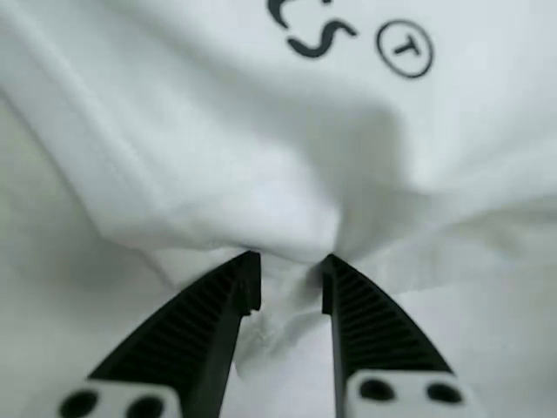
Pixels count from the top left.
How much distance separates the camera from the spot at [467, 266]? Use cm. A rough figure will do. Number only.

12

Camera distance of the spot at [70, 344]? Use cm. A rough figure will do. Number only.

13

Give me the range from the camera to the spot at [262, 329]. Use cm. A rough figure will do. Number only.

13

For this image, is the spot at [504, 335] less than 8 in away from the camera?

Yes

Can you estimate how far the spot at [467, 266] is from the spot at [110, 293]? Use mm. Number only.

110

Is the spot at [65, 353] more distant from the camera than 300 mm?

No

